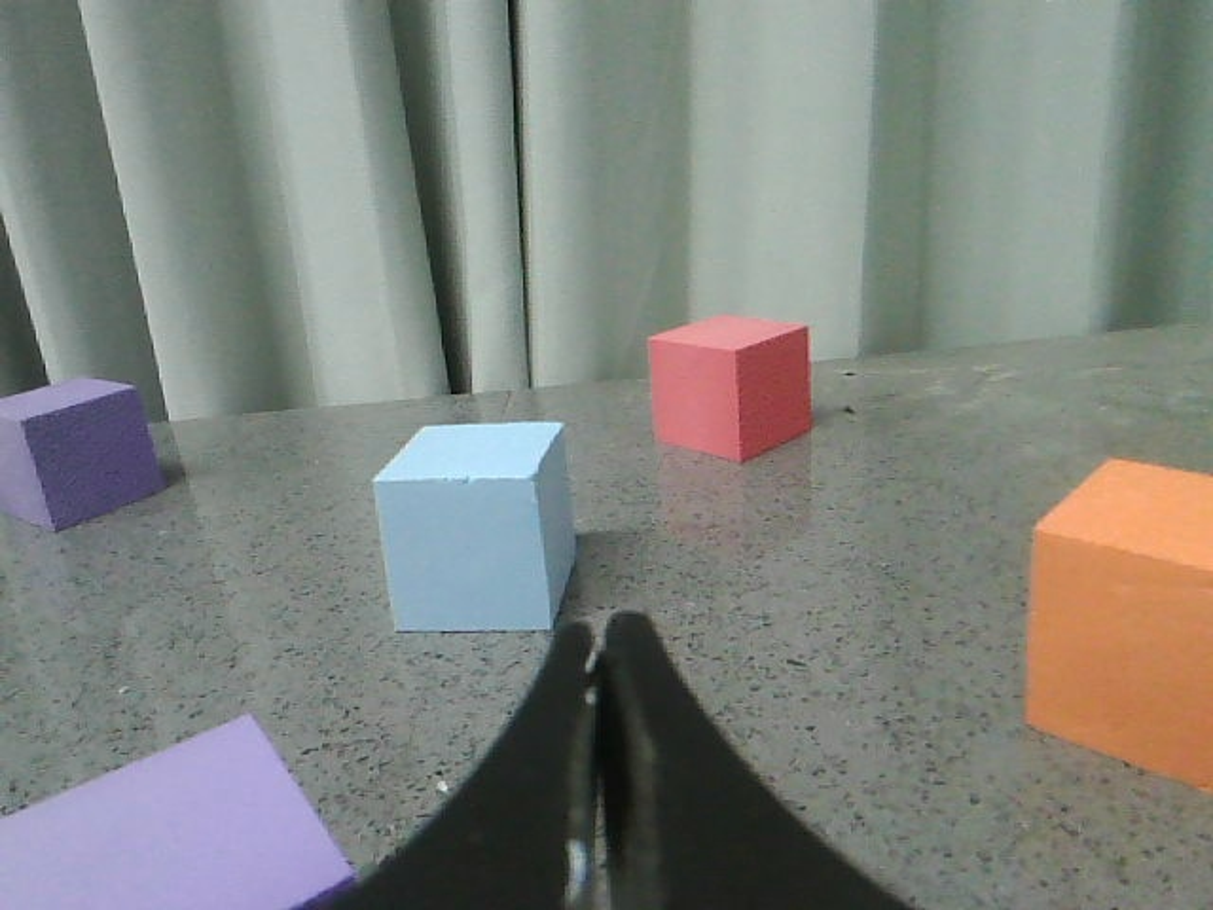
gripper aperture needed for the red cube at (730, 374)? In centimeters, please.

8.4

